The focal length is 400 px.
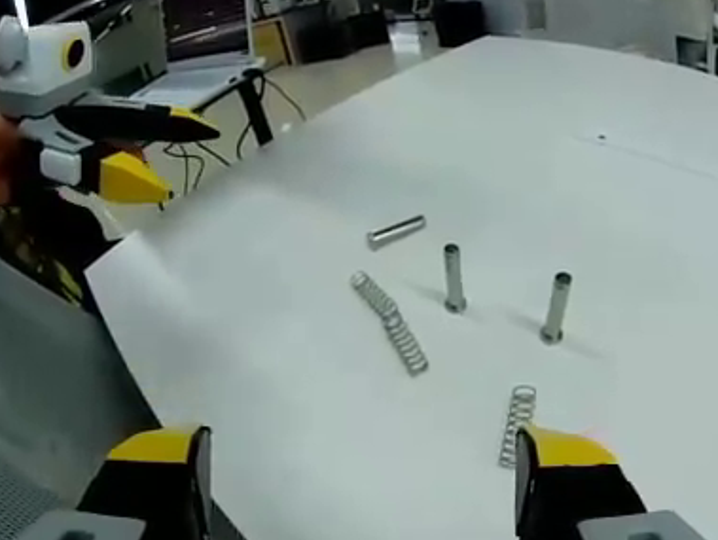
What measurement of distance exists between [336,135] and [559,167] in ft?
1.150

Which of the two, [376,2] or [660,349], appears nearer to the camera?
[660,349]

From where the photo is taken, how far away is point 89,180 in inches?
7.80

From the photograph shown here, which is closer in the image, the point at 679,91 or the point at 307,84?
the point at 679,91

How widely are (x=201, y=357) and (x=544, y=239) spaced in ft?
1.057

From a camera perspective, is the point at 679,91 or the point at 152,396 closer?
the point at 152,396

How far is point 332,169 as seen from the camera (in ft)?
1.724

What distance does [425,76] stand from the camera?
0.777 meters

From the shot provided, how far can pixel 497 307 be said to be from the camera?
0.296 metres

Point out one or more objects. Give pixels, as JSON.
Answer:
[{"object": "short spring", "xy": [514, 425]}]

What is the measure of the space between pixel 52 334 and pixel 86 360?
0.148 feet

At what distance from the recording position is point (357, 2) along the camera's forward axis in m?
4.513

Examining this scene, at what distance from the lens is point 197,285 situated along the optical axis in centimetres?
40.1

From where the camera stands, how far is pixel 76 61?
0.210m

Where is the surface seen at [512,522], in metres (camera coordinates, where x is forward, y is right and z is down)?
(0.179, 0.085, 0.140)

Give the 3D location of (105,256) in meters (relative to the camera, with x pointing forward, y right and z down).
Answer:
(0.503, -0.371, -0.017)

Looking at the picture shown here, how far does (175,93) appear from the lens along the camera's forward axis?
0.538 m

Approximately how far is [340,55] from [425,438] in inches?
206.93
